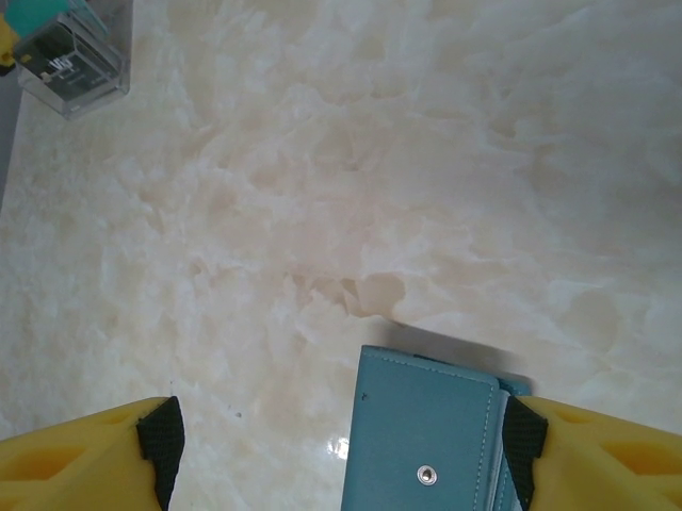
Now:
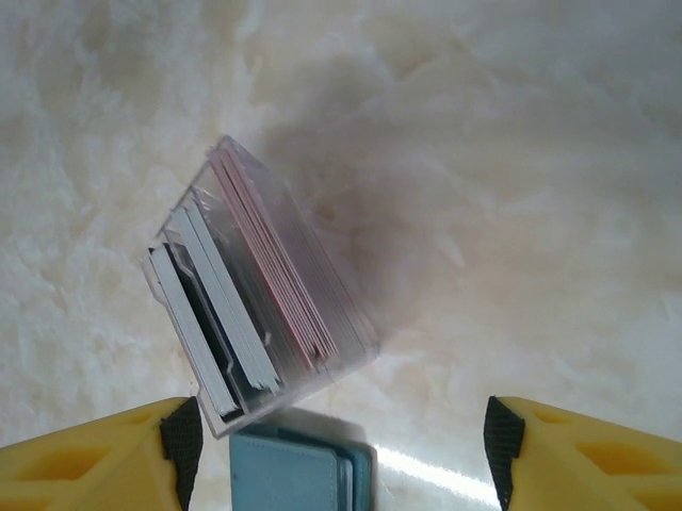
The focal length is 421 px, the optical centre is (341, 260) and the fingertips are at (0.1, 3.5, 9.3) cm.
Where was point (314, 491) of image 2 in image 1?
[465, 417]
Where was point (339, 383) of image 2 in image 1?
[498, 309]
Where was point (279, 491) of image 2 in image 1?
[418, 416]
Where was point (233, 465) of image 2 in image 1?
[363, 383]
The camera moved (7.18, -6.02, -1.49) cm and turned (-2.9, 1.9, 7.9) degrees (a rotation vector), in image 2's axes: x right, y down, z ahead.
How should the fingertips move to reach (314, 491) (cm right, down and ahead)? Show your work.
Same point in image 1: (465, 417)
Lens distortion: small
Without the rotation = (465, 417) rotated by (2.9, -1.9, -7.9) degrees = (466, 375)
Parallax in x = 466 - 314 = 152 px
Pixels from centre = 466 - 341 = 125 px
Depth = (focal length * move right - pixels from centre * move ahead) / parallax = (421 * 7.18 - 125 * (-1.49)) / 152 = (3022.78 - (-186.25)) / 152 = 3209.03 / 152 = 21.1 cm
Right of the camera = (x - centre x) * depth / focal length = (314 - 341) * 21.1 / 421 = -1.4 cm
Down from the camera = (y - centre y) * depth / focal length = (491 - 260) * 21.1 / 421 = 11.6 cm
Offset = (right, down, depth) - fingertips = (-1.4, 11.6, 21.1) - (0.1, 3.5, 9.3) = (-1.5, 8.1, 11.8) cm
Between the fingers? no
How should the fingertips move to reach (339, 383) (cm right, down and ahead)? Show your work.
Same point in image 1: (498, 309)
Lens distortion: small
Without the rotation = (498, 309) rotated by (2.9, -1.9, -7.9) degrees = (486, 266)
Parallax in x = 486 - 339 = 147 px
Pixels from centre = 486 - 341 = 145 px
Depth = (focal length * move right - pixels from centre * move ahead) / parallax = (421 * 7.18 - 145 * (-1.49)) / 147 = (3022.78 - (-216.05)) / 147 = 3238.83 / 147 = 22.0 cm
Right of the camera = (x - centre x) * depth / focal length = (339 - 341) * 22.0 / 421 = -0.1 cm
Down from the camera = (y - centre y) * depth / focal length = (383 - 260) * 22.0 / 421 = 6.4 cm
Offset = (right, down, depth) - fingertips = (-0.1, 6.4, 22.0) - (0.1, 3.5, 9.3) = (-0.2, 2.9, 12.7) cm
Between the fingers? no
